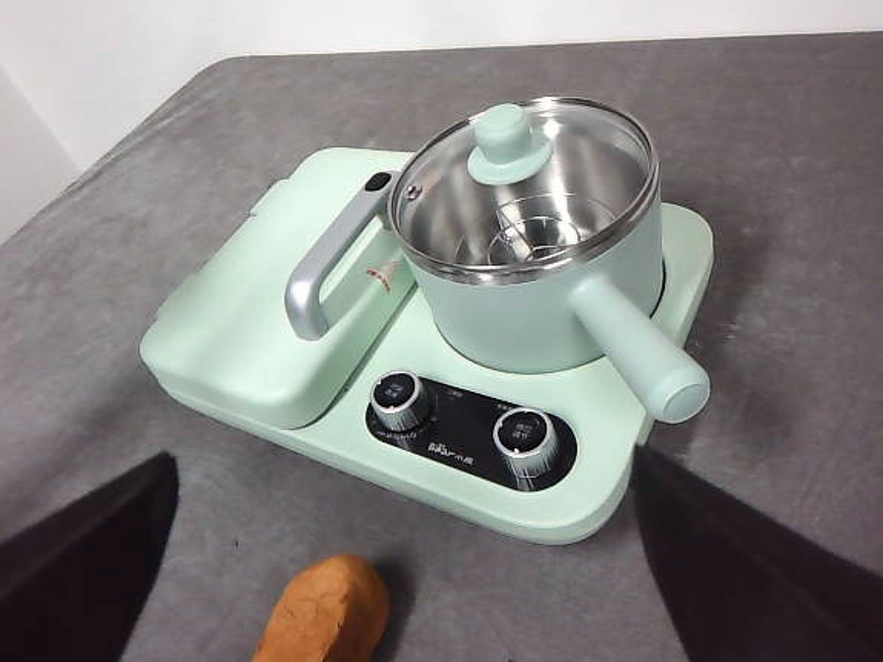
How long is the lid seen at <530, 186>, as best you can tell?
14.9 centimeters

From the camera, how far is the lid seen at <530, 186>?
41.2 centimeters

